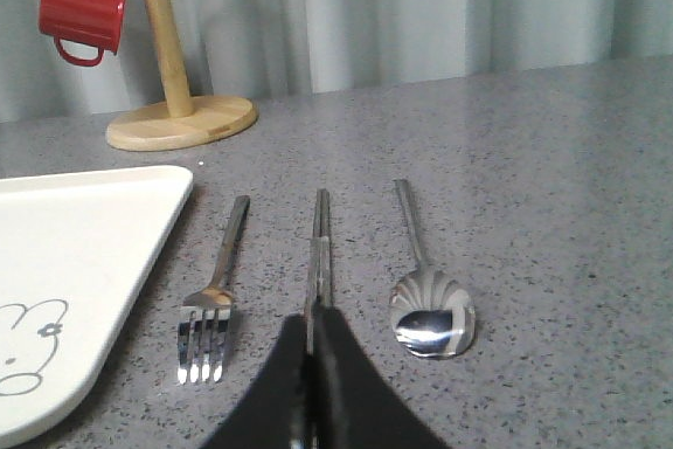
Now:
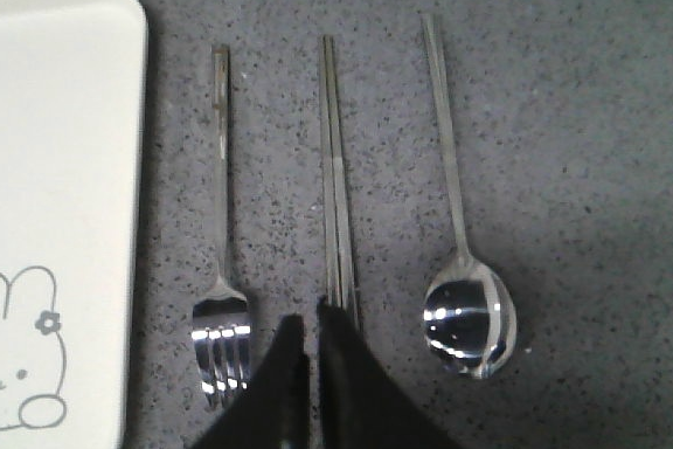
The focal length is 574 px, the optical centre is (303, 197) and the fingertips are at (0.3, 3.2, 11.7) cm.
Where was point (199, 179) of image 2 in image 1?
[209, 255]
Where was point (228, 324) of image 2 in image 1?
[212, 307]
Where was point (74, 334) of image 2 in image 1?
[69, 336]
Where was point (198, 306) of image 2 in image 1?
[189, 299]
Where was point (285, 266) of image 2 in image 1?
[271, 297]
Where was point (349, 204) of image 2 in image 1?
[332, 262]
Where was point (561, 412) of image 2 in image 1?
[526, 378]
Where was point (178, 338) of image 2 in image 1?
[163, 340]
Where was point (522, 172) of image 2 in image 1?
[476, 245]
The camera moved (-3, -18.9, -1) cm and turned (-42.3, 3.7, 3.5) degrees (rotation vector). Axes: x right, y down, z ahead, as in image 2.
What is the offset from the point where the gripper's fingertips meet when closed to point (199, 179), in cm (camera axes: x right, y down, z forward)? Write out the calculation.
Same point in image 1: (209, 255)
Lens distortion: small
With the camera's turn undone = (209, 255) rotated by (42.3, -3.7, -3.5) degrees = (131, -221)
Disparity in y = -221 - 179 = -400 px
Pixels from centre = -221 - 197 = -418 px
Depth = (focal length · move down - pixels from centre · move ahead) / disparity = (574 · (-18.9) - (-418) · (-1)) / (-400) = (-10848.6 - 418) / (-400) = -11266.6 / (-400) = 28.2 cm
Right of the camera = (x - centre x) · depth / focal length = (199 - 303) · 28.2 / 574 = -5.1 cm
Down from the camera = (y - centre y) · depth / focal length = (179 - 197) · 28.2 / 574 = -0.9 cm
Offset = (right, down, depth) - fingertips = (-5.1, -0.9, 28.2) - (0.3, 3.2, 11.7) = (-5.4, -4.1, 16.5) cm
If I closed now, would that point be between the fingertips? no
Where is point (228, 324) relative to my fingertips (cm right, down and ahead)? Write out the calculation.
Same point in image 1: (212, 307)
Lens distortion: small
With the camera's turn undone = (212, 307) rotated by (42.3, -3.7, -3.5) degrees = (148, -147)
Disparity in y = -147 - 324 = -471 px
Pixels from centre = -147 - 197 = -344 px
Depth = (focal length · move down - pixels from centre · move ahead) / disparity = (574 · (-18.9) - (-344) · (-1)) / (-471) = (-10848.6 - 344) / (-471) = -11192.6 / (-471) = 23.8 cm
Right of the camera = (x - centre x) · depth / focal length = (228 - 303) · 23.8 / 574 = -3.1 cm
Down from the camera = (y - centre y) · depth / focal length = (324 - 197) · 23.8 / 574 = 5.3 cm
Offset = (right, down, depth) - fingertips = (-3.1, 5.3, 23.8) - (0.3, 3.2, 11.7) = (-3.4, 2.1, 12.1) cm
If I closed now, would that point be between the fingertips? no
